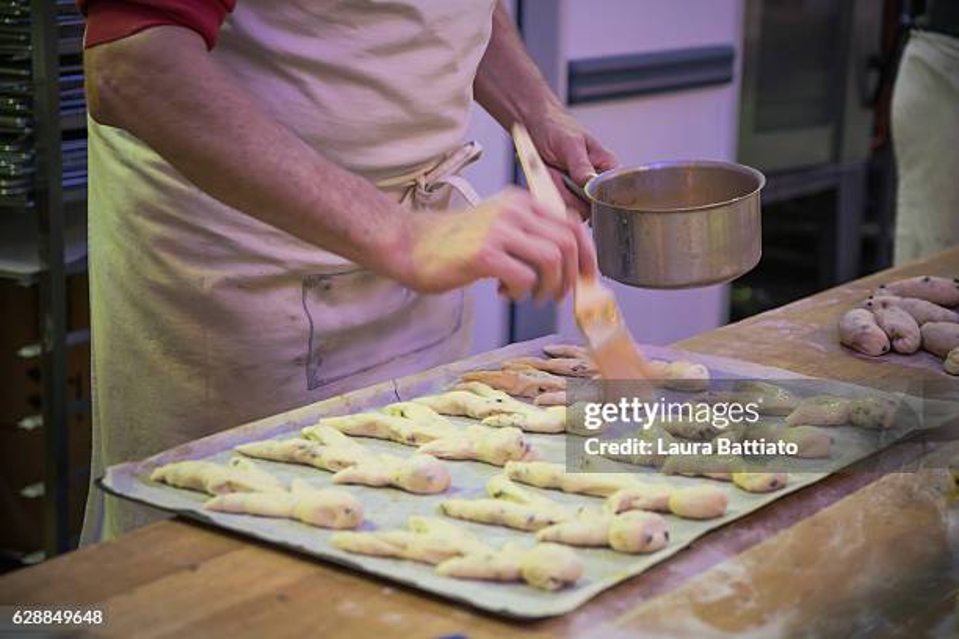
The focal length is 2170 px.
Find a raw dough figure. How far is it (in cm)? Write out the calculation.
Pixel: (466, 555)
Edge pixels: (334, 536), (582, 574)
Span in pixels = √((582 − 334)² + (574 − 536)²) = 251 px
Actual span ≈ 18.0 cm
Distance = focal length × actual span / span in pixels = 2170 × 18.0 / 251 = 155.6 cm
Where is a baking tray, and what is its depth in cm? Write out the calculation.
Pixel: (470, 486)
Edge pixels: (101, 486), (953, 411)
Span in pixels = √((953 − 101)² + (486 − 411)²) = 855 px
Actual span ≈ 64.8 cm
Distance = focal length × actual span / span in pixels = 2170 × 64.8 / 855 = 164.5 cm
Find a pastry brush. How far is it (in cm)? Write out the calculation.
Pixel: (585, 290)
Edge pixels: (516, 124), (629, 378)
Span in pixels = √((629 − 516)² + (378 − 124)²) = 278 px
Actual span ≈ 22.5 cm
Distance = focal length × actual span / span in pixels = 2170 × 22.5 / 278 = 175.6 cm
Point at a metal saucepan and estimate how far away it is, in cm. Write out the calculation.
Pixel: (676, 223)
Edge pixels: (593, 224), (759, 221)
Span in pixels = √((759 − 593)² + (224 − 221)²) = 166 px
Actual span ≈ 14.1 cm
Distance = focal length × actual span / span in pixels = 2170 × 14.1 / 166 = 184.3 cm
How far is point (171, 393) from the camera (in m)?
2.004
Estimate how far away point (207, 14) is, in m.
1.714
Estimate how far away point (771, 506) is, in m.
1.671
